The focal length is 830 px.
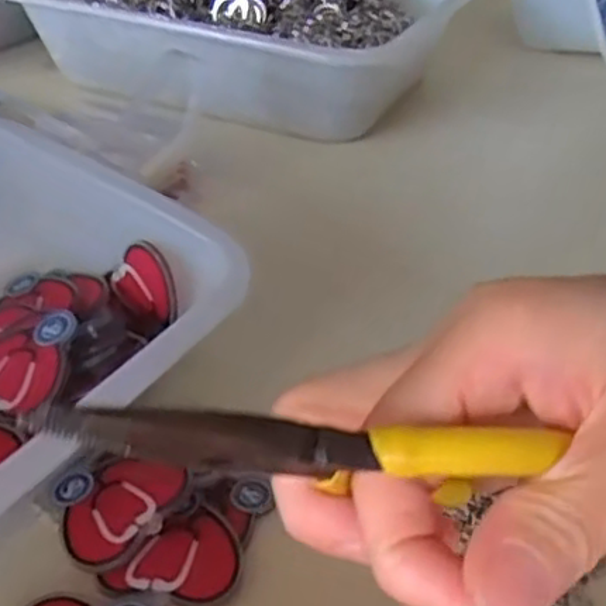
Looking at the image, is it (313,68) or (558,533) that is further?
(313,68)

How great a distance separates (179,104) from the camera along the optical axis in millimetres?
626

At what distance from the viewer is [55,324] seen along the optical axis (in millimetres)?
355

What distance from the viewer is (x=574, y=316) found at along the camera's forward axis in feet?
0.52

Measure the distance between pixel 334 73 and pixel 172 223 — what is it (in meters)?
0.21

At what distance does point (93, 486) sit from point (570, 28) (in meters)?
0.65

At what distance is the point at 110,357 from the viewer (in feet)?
1.14

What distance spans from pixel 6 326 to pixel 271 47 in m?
0.26

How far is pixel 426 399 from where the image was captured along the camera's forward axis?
0.517ft

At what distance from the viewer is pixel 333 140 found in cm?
60.5

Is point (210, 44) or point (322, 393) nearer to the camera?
point (322, 393)

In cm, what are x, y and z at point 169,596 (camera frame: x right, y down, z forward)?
(-4.7, 10.3, 29.4)

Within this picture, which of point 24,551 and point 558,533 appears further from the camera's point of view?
point 24,551

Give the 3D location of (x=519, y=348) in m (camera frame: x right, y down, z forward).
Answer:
(0.042, 0.009, 0.157)

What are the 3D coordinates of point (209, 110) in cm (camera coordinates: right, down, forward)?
(-6.9, -14.2, 61.7)

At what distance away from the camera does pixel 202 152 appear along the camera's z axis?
0.54 meters

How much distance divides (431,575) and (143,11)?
520 mm

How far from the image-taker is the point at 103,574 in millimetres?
300

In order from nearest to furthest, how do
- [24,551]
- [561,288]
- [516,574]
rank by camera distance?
[516,574] < [561,288] < [24,551]

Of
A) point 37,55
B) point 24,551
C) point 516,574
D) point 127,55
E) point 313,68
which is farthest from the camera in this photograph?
point 37,55

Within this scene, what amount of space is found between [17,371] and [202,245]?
9.6cm

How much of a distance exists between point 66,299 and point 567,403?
0.922 feet

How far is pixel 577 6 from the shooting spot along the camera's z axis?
754 millimetres
